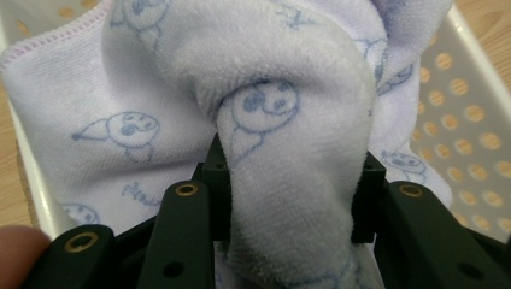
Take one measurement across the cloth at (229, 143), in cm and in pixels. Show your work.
True size ≈ 15.6 cm
Edges: (30, 143), (406, 143)
Size in pixels = 406 − 30 = 376 px
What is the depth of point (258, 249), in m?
0.07
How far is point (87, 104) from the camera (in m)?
0.10
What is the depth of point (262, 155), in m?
0.07
